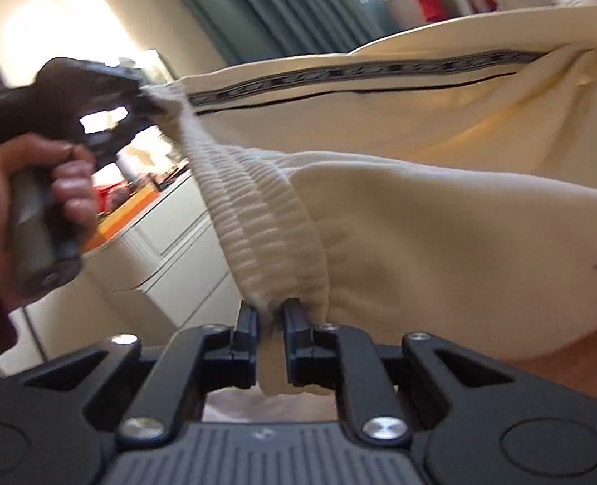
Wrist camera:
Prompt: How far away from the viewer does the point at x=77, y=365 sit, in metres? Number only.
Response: 0.07

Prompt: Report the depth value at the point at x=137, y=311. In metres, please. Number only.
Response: 1.31

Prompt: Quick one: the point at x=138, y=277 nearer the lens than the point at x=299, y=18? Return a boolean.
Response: True

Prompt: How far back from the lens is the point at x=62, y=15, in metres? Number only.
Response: 1.39

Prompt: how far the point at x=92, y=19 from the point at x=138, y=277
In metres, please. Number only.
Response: 1.23

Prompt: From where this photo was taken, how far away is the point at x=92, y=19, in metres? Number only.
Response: 1.49

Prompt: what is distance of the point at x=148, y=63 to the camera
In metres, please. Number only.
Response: 1.61

